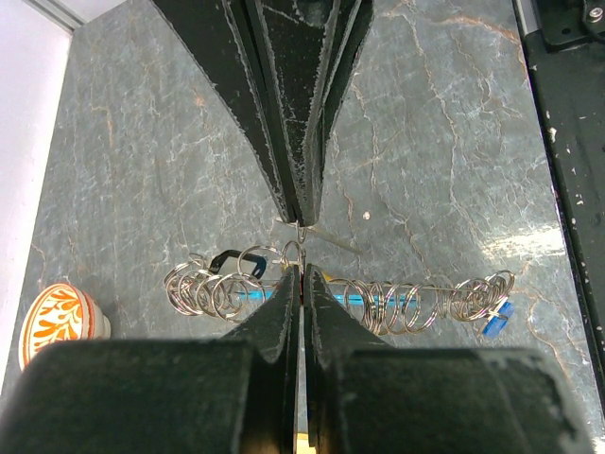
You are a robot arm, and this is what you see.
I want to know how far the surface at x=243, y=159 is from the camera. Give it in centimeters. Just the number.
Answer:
42.7
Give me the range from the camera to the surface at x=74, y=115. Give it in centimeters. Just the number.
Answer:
62.0
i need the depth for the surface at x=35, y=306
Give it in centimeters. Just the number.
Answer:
44.1
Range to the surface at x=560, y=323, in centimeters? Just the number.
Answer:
26.0
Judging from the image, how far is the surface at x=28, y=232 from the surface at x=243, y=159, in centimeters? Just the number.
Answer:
42.2
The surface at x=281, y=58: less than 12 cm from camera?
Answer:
yes
